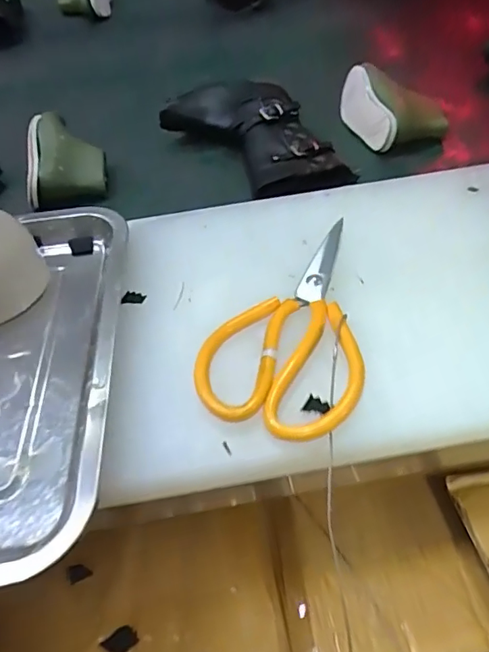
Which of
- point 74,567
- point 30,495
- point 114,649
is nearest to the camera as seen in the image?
point 30,495

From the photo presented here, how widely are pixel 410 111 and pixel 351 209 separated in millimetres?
203

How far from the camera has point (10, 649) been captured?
0.346 metres

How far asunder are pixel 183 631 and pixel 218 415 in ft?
0.564

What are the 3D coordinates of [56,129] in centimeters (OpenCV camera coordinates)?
(-20.5, -21.4, 54.1)

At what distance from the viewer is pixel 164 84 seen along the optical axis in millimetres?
674

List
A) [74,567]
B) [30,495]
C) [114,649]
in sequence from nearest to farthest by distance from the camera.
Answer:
[30,495]
[114,649]
[74,567]

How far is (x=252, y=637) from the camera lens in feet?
1.136

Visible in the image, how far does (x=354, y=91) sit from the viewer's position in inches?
22.84

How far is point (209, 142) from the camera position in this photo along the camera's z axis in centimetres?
58.9

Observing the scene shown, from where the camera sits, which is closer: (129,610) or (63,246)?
(129,610)

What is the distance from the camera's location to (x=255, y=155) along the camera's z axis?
1.730ft

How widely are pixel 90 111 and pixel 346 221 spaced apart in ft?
1.845

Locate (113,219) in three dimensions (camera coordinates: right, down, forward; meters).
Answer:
(-0.108, -0.087, 0.407)

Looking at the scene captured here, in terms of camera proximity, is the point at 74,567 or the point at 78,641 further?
the point at 74,567

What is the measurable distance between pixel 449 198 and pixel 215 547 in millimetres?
342

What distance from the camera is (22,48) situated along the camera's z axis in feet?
2.523

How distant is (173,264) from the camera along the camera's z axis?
1.289 feet

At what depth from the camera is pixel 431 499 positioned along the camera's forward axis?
394 mm

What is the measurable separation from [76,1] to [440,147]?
657mm

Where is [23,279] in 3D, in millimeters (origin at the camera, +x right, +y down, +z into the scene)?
(-163, -34, 368)

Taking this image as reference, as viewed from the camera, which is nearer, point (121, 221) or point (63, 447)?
point (63, 447)
